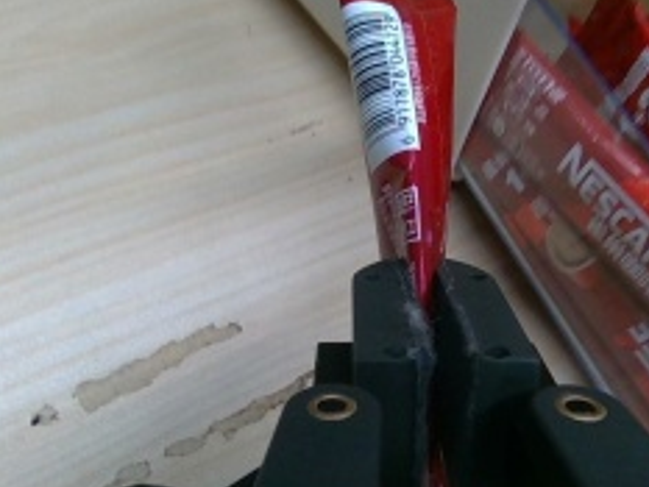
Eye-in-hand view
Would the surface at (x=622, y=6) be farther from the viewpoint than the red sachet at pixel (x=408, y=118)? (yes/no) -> yes
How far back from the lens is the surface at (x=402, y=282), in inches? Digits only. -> 3.7
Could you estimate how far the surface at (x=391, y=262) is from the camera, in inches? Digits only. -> 3.9
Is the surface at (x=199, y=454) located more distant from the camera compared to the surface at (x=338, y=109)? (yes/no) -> no
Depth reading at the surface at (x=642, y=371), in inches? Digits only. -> 5.6
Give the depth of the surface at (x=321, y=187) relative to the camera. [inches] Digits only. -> 7.8
